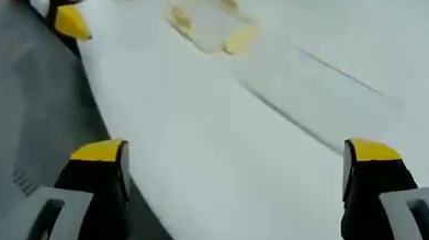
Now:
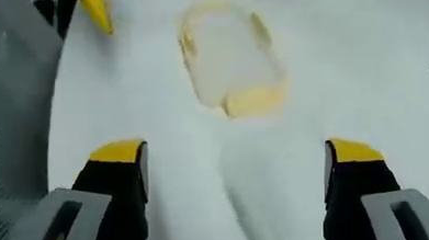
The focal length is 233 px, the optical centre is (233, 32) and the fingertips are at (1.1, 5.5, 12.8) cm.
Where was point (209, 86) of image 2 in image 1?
[206, 41]
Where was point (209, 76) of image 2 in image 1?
[204, 35]
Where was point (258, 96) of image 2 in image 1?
[244, 37]
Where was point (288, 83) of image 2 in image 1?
[262, 27]
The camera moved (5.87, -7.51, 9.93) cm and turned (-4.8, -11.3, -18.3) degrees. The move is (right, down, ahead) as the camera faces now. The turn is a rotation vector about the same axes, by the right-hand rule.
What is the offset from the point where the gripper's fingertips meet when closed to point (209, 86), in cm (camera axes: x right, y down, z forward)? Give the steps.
Match in image 1: (206, 41)
Lens distortion: small
Corrected for the turn = (206, 41) rotated by (4.8, 11.3, 18.3) degrees = (253, 20)
Shift in y = 20 - 86 = -66 px
Pixels from centre = 20 - 32 = -12 px
Depth = (focal length · move down - pixels from centre · move ahead) / shift = (233 · (-7.51) - (-12) · 9.93) / (-66) = (-1749.83 - (-119.16)) / (-66) = -1630.67 / (-66) = 24.7 cm
Right of the camera ≈ -2.7 cm
Down from the camera ≈ 5.9 cm
From the fingertips = (right, down, depth) - fingertips = (-2.7, 5.9, 24.7) - (1.1, 5.5, 12.8) = (-3.8, 0.4, 11.9) cm
Would closing now pinch that exact spot? no
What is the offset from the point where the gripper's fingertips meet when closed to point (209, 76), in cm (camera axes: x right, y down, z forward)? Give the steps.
Match in image 1: (204, 35)
Lens distortion: small
Corrected for the turn = (204, 35) rotated by (4.8, 11.3, 18.3) degrees = (253, 14)
Shift in y = 14 - 76 = -62 px
Pixels from centre = 14 - 32 = -18 px
Depth = (focal length · move down - pixels from centre · move ahead) / shift = (233 · (-7.51) - (-18) · 9.93) / (-62) = (-1749.83 - (-178.74)) / (-62) = -1571.09 / (-62) = 25.3 cm
Right of the camera ≈ -2.7 cm
Down from the camera ≈ 4.9 cm
From the fingertips = (right, down, depth) - fingertips = (-2.7, 4.9, 25.3) - (1.1, 5.5, 12.8) = (-3.8, -0.6, 12.5) cm
Would closing now pinch that exact spot? no
